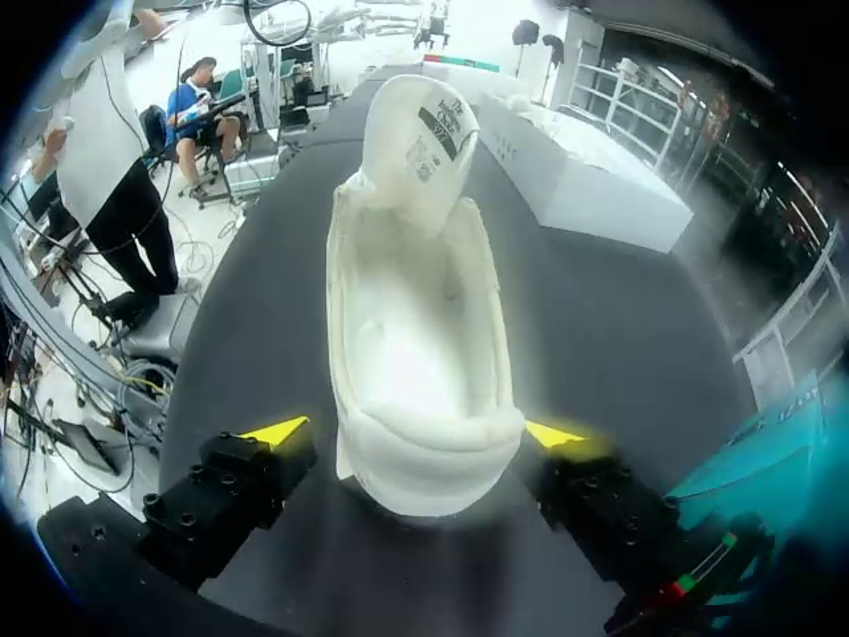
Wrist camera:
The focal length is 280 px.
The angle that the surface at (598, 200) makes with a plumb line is 1 degree.
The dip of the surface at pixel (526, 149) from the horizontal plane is 89 degrees.
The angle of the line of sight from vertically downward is 35 degrees.
